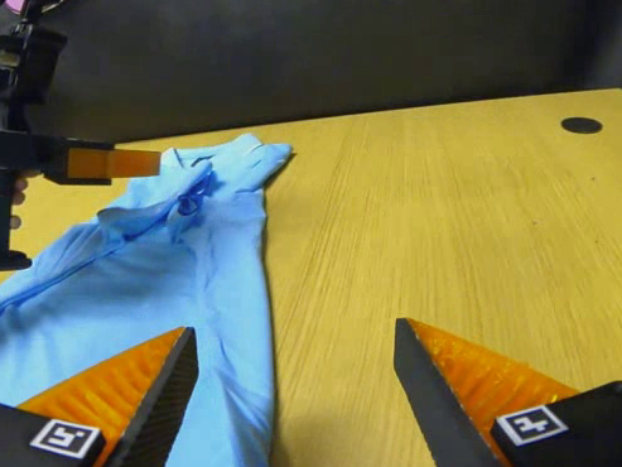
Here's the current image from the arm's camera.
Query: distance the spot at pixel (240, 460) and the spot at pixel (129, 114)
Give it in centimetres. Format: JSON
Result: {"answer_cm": 67.6}
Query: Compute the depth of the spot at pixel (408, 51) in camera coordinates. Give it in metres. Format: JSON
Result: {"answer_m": 0.518}
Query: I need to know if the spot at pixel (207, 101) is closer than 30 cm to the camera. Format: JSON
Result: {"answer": false}
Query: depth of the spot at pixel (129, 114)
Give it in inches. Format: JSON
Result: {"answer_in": 25.7}
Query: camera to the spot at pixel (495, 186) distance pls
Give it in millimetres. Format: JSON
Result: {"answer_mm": 353}
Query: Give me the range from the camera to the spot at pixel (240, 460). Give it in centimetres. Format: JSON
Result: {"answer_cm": 17.5}
